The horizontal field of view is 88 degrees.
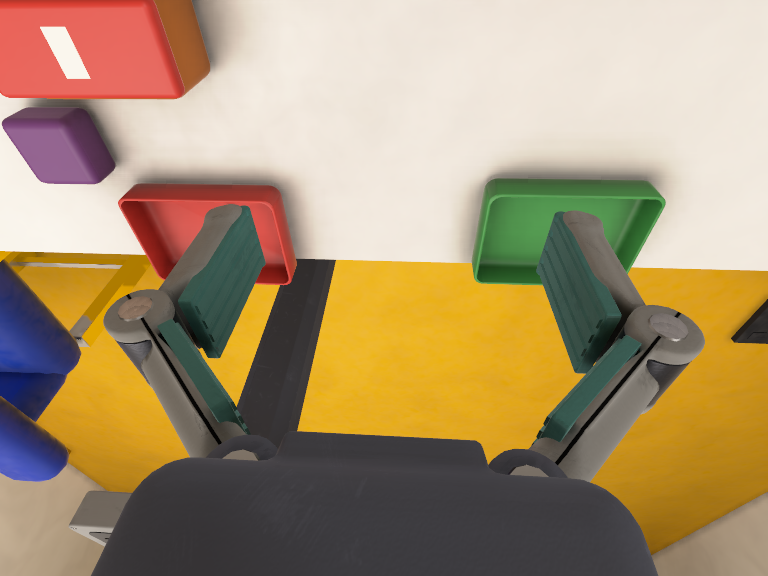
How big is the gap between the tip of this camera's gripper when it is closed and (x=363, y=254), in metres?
0.278

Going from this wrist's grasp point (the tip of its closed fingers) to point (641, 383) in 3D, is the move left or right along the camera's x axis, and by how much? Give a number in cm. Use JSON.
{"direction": "right", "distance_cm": 5.1}

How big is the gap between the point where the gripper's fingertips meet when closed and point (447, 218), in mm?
250

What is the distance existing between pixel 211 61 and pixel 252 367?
491mm

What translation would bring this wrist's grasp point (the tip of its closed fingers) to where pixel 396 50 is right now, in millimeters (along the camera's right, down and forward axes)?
(4, -149, 144)

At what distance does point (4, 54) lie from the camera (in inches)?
6.21

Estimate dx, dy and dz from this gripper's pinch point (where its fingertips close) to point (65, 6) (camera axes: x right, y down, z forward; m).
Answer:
(-0.121, -0.085, 0.010)

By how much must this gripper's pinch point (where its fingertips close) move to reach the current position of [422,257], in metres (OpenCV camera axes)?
(0.034, -0.014, 0.274)

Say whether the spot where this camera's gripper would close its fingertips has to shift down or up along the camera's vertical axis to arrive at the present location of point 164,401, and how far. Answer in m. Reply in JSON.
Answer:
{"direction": "down", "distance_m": 0.042}

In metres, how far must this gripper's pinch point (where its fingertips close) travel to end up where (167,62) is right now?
0.117

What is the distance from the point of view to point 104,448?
2.769 m

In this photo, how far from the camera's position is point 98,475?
3.161 metres

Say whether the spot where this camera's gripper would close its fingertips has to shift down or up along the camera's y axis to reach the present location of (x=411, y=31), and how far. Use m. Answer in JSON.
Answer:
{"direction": "up", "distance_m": 0.157}

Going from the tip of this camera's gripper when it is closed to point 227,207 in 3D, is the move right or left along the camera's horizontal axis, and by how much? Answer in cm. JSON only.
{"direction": "left", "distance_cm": 5.4}

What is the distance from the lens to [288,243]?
0.387 m

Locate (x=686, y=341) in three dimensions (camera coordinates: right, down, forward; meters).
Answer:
(0.065, 0.011, 0.085)

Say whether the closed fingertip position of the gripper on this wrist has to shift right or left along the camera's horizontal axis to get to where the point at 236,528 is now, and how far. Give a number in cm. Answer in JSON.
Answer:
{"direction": "left", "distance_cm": 2.3}

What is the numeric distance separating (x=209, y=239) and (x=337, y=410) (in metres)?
2.196

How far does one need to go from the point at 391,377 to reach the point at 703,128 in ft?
5.680

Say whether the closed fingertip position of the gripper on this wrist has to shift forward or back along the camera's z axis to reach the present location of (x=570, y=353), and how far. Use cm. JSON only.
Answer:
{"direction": "back", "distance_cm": 2.5}
